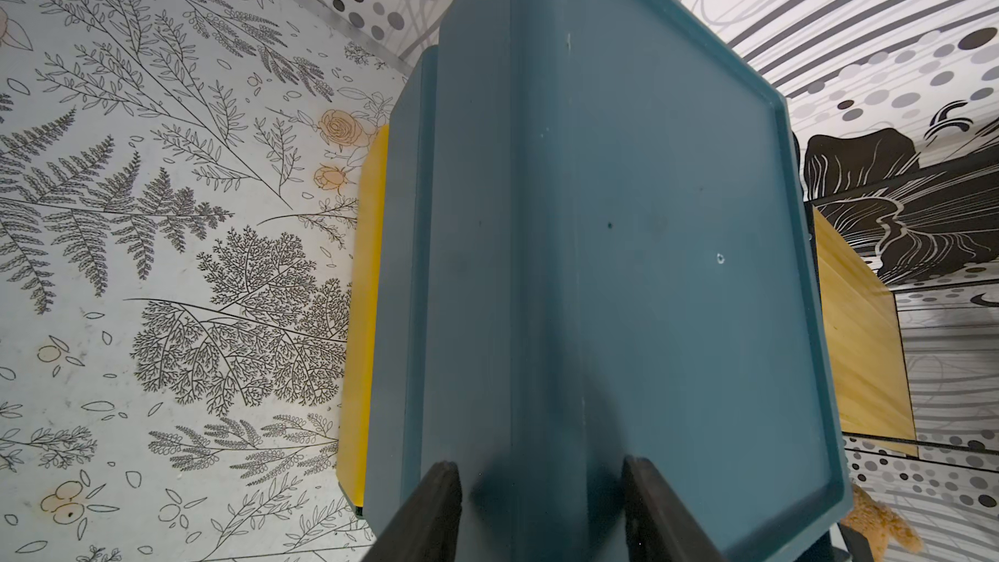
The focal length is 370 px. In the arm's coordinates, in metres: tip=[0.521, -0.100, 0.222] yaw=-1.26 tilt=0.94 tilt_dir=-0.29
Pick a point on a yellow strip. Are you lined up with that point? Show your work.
Yellow strip: pixel (353, 408)
Where the gripper would land if it went straight down: (534, 473)
Gap right in the image ~ -0.010 m
Gap up in the image ~ 0.005 m
Image right, in the arm's axes = (cos(yaw), sin(yaw)) = (cos(-1.26), sin(-1.26)) = (0.306, -0.952)
Image up, in the arm's axes = (-sin(yaw), cos(yaw)) = (0.952, 0.306)
Move = gap right * image right + gap up * image up = -0.010 * (0.306, -0.952) + 0.005 * (0.952, 0.306) = (0.002, 0.011) m
Target = tip + move = (0.521, -0.100) + (0.002, 0.011) = (0.523, -0.089) m
Distance to move = sqrt(0.002**2 + 0.011**2) = 0.011 m
Lined up (within 0.02 m)? 0.011 < 0.02, so yes
